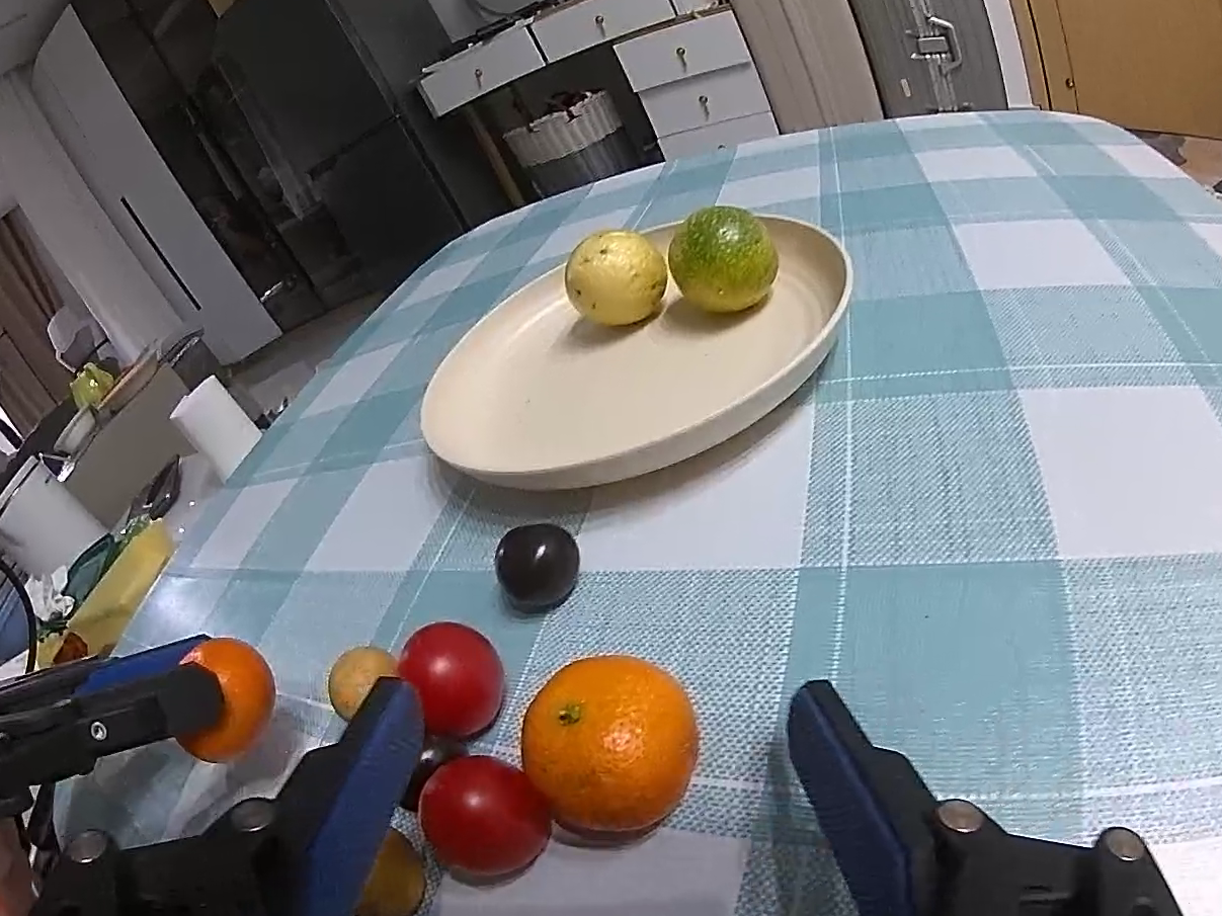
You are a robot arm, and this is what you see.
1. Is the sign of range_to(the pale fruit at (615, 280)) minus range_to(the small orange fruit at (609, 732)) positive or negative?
positive
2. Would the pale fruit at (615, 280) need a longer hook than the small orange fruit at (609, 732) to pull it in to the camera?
yes
